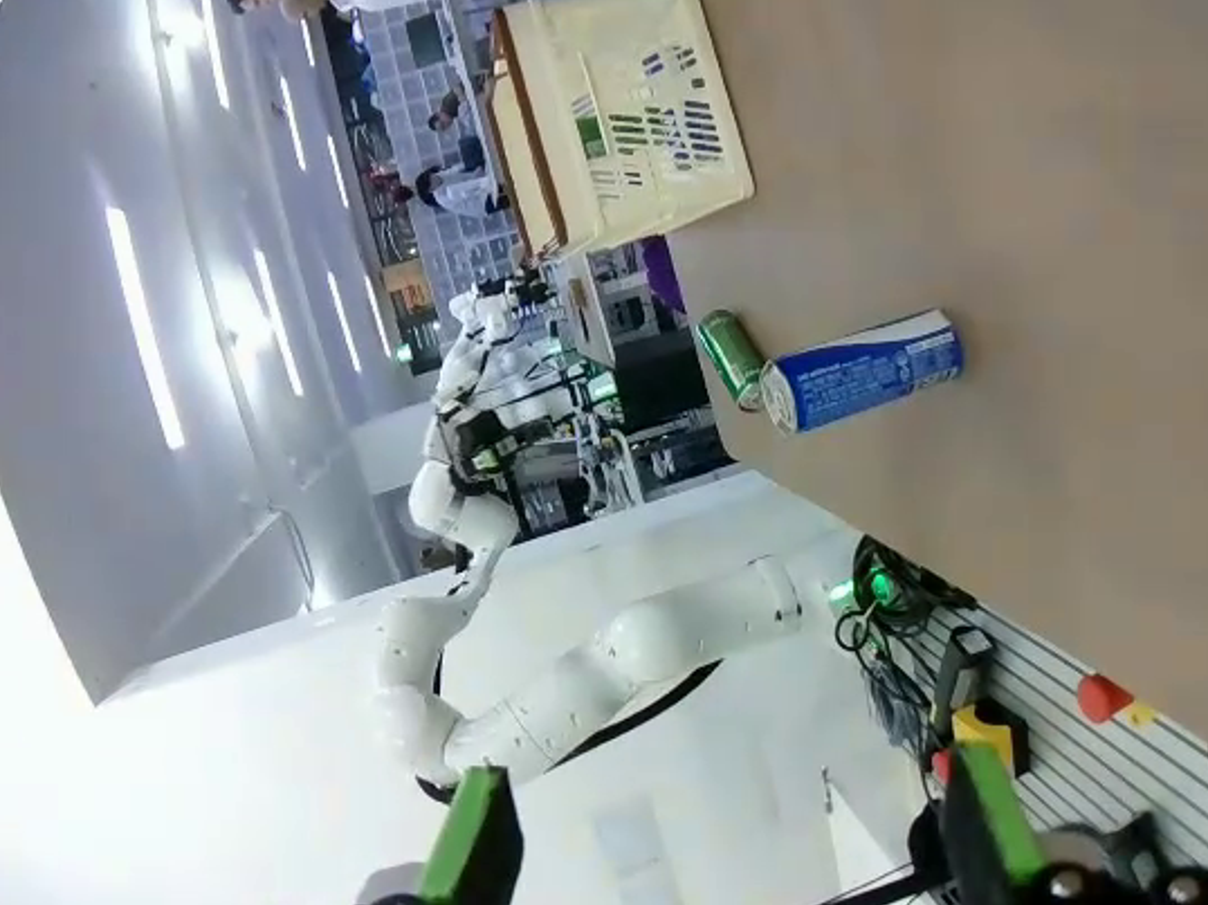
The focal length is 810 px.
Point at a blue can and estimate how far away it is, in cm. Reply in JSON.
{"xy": [870, 373], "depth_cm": 50.4}
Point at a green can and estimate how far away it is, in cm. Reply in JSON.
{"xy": [730, 360], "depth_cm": 91.4}
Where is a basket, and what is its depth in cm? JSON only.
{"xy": [625, 102], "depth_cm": 71.6}
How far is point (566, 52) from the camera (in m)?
0.678
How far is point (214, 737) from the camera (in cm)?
181.4
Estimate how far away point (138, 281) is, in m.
2.702
